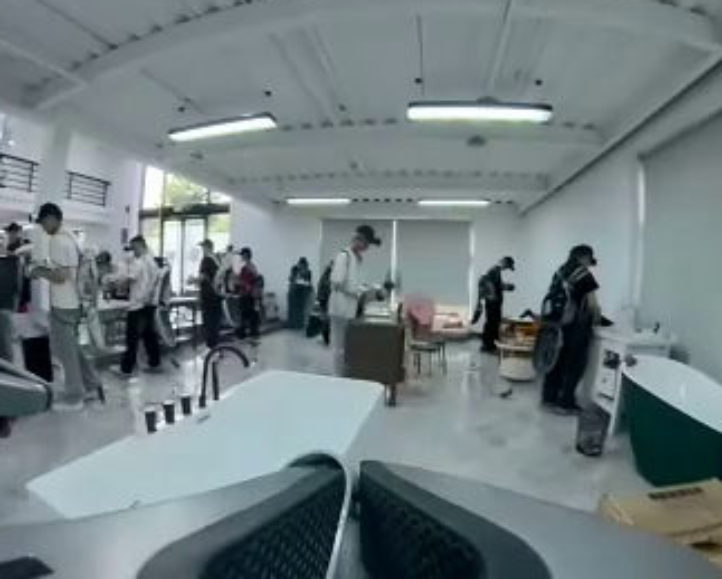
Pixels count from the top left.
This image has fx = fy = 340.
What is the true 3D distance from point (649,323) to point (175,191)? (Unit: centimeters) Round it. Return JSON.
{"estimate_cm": 588}
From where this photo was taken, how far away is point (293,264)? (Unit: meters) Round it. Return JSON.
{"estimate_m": 4.70}
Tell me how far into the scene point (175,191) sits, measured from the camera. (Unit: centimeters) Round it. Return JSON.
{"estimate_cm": 445}
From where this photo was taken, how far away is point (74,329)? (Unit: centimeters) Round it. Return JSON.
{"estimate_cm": 234}
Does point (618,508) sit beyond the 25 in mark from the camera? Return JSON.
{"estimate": true}
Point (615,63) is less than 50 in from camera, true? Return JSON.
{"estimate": false}
